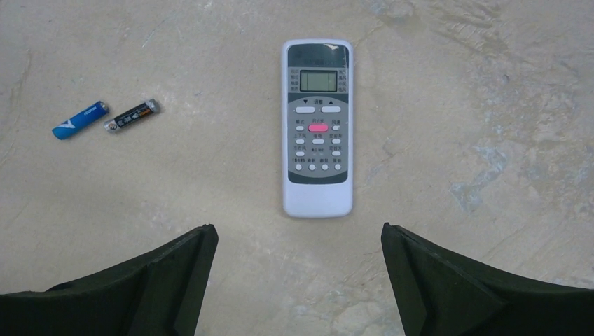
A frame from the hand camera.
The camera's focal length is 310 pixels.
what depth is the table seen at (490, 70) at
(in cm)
24.3
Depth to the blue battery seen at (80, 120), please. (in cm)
22.7
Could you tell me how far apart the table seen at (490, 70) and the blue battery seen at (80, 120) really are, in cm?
32.2
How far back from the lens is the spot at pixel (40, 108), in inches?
9.2
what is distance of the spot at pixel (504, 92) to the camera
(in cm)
24.5
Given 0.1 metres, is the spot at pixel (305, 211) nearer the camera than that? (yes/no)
No
